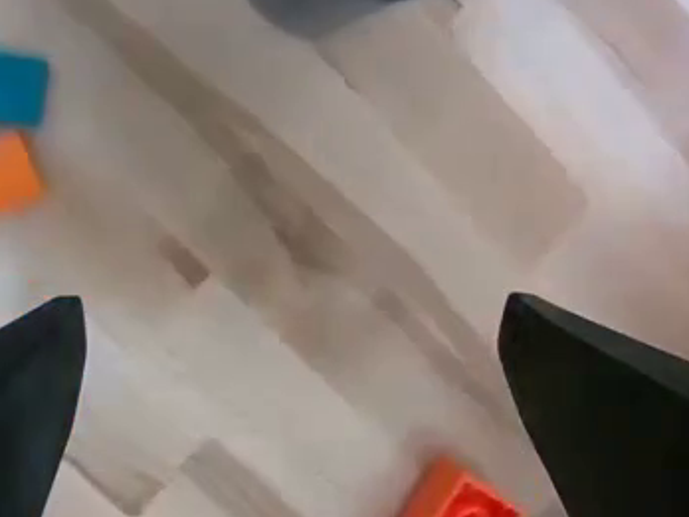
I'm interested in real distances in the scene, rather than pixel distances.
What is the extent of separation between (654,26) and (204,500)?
268 millimetres

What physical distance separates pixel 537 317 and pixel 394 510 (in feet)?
0.63

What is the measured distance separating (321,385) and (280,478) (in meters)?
0.04

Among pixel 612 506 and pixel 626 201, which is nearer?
pixel 612 506

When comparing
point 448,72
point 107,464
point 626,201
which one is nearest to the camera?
point 107,464

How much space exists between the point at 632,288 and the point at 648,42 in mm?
105

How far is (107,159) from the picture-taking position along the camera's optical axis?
220 mm

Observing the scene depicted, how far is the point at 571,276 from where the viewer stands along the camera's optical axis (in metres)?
0.29

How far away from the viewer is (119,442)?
0.23 m

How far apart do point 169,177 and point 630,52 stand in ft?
0.66

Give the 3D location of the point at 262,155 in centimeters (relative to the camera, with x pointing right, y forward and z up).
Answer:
(-3.1, 23.8, 3.9)

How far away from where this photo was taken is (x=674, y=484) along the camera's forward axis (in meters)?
0.08

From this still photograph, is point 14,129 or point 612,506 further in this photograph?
point 14,129

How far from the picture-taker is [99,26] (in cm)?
21.4

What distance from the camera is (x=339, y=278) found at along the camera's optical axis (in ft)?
0.83

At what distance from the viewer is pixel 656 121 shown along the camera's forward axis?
0.29m

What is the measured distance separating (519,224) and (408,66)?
0.261 feet

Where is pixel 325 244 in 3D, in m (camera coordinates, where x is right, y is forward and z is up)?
(-0.008, 0.250, 0.006)

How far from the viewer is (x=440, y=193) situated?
0.26 m

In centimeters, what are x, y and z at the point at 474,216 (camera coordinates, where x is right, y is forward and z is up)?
(5.1, 26.9, 1.7)

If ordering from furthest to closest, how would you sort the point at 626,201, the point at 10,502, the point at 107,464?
the point at 626,201 > the point at 107,464 > the point at 10,502

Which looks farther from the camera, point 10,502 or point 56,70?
point 56,70

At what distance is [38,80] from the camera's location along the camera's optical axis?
7.81 inches
